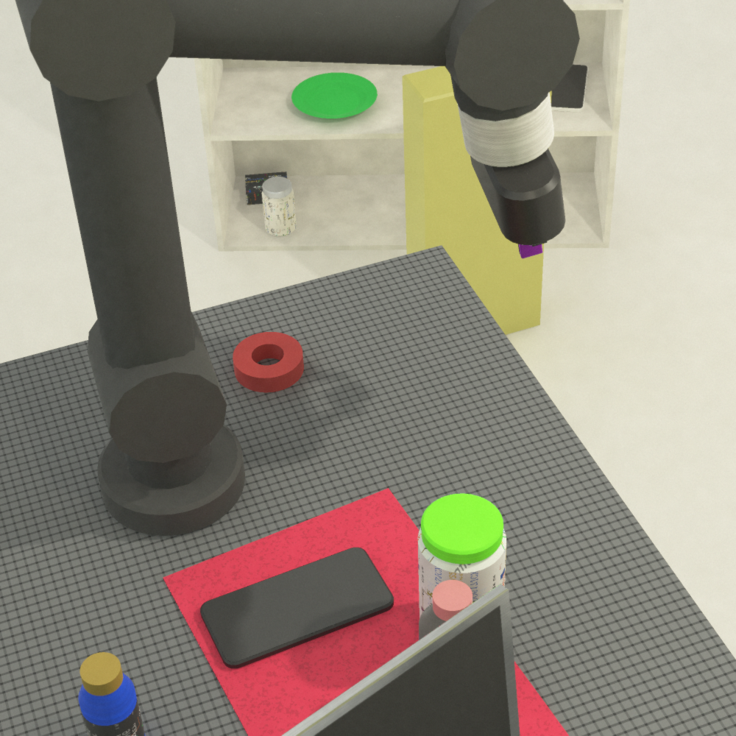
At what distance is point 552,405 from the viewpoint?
4.848 ft

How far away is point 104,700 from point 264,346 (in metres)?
0.484

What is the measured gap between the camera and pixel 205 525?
137.1cm

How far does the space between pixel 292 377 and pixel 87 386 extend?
0.204 metres

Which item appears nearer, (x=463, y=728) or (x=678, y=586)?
(x=463, y=728)

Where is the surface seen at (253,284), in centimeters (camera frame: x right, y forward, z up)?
(-22.2, 299.8, 16.2)

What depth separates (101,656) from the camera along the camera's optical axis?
114.6 cm

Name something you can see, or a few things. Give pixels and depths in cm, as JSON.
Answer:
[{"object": "phone", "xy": [296, 607], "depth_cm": 129.2}, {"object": "bottle", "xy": [108, 698], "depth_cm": 113.9}]

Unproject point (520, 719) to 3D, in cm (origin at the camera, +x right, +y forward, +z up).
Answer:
(12.0, 121.1, -27.5)

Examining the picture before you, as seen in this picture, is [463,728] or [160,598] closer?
[463,728]

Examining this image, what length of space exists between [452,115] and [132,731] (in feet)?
4.990

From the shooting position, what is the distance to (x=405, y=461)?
142.9 centimetres

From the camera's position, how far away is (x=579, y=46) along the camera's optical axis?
3.020 meters

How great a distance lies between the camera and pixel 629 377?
2.760 m

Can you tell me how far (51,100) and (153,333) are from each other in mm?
2414

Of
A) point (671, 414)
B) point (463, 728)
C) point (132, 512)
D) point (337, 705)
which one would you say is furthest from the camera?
point (671, 414)

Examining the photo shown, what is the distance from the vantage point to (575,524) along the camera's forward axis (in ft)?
4.474

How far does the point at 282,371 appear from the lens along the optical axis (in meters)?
1.500
